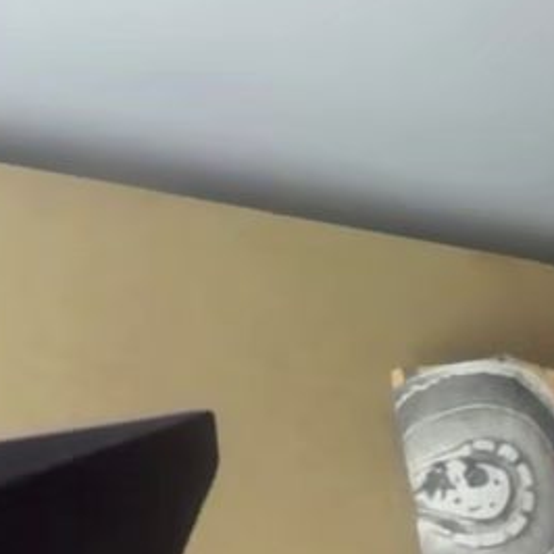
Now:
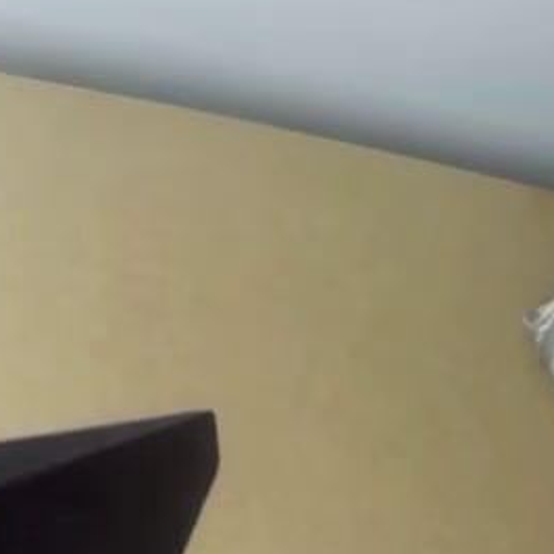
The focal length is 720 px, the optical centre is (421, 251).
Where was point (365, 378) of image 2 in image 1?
[306, 452]
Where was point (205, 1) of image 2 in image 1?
[157, 79]
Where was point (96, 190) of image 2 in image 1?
[55, 275]
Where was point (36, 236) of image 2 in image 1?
out of view
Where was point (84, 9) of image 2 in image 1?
[43, 86]
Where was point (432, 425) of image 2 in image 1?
[369, 496]
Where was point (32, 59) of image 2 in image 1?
out of view
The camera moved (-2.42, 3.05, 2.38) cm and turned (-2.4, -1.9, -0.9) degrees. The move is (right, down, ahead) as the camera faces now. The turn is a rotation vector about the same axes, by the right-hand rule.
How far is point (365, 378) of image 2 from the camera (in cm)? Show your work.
In image 1: (306, 452)
Lens distortion: too large to triangulate
Depth ≈ 38.6 cm
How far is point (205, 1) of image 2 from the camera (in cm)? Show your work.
In image 1: (157, 79)
Lens distortion: too large to triangulate
Depth ≈ 52.2 cm
